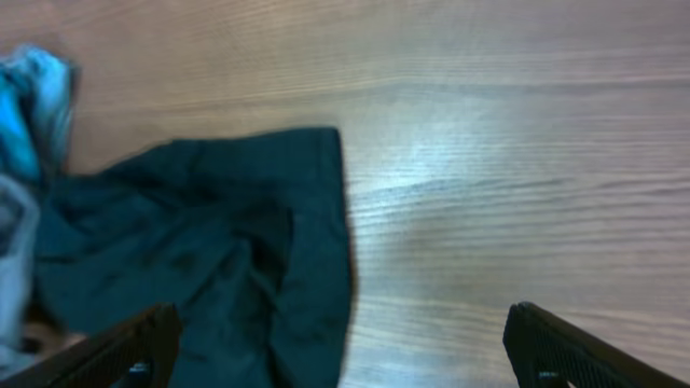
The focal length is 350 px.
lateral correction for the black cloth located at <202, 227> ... left
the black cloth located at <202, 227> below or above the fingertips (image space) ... above
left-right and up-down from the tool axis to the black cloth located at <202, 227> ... left by 5 in, then down by 4 in
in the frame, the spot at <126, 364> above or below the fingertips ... below
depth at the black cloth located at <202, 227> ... 12 in
